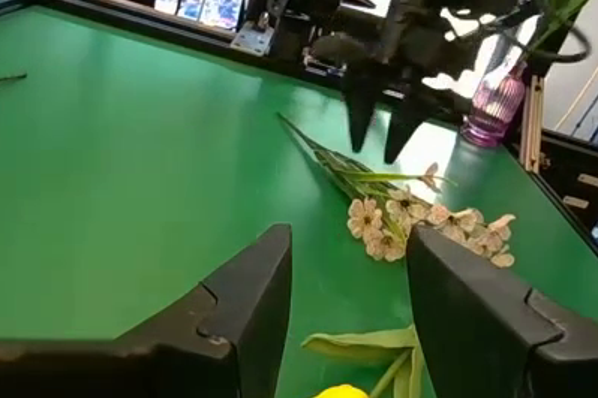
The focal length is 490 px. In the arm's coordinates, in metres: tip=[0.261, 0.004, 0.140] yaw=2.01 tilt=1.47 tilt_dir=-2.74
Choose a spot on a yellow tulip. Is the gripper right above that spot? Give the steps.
Yellow tulip: pixel (345, 397)
Going straight down, the gripper lands: below the image
Offset right in the image ~ 0.047 m
Offset up in the image ~ 0.070 m
Image right, in the arm's axes = (cos(yaw), sin(yaw)) = (cos(2.01), sin(2.01)) = (-0.425, 0.905)
Image up, in the arm's axes = (-sin(yaw), cos(yaw)) = (-0.905, -0.425)
Move = offset right * image right + offset up * image up = 0.047 * (-0.425, 0.905) + 0.070 * (-0.905, -0.425) = (-0.083, 0.013) m
Target = tip + move = (0.261, 0.004) + (-0.083, 0.013) = (0.178, 0.017) m
Distance to move = sqrt((-0.083)**2 + 0.013**2) = 0.084 m
Lined up (within 0.02 m)? 0.084 >= 0.02, so no
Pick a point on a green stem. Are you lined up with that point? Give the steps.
Green stem: pixel (382, 385)
Going straight down, the gripper lands: below the image
Offset right in the image ~ 0.081 m
Offset up in the image ~ 0.104 m
Image right, in the arm's axes = (cos(yaw), sin(yaw)) = (cos(2.01), sin(2.01)) = (-0.425, 0.905)
Image up, in the arm's axes = (-sin(yaw), cos(yaw)) = (-0.905, -0.425)
Move = offset right * image right + offset up * image up = 0.081 * (-0.425, 0.905) + 0.104 * (-0.905, -0.425) = (-0.129, 0.029) m
Target = tip + move = (0.261, 0.004) + (-0.129, 0.029) = (0.132, 0.033) m
Distance to move = sqrt((-0.129)**2 + 0.029**2) = 0.132 m
Lined up (within 0.02 m)? 0.132 >= 0.02, so no
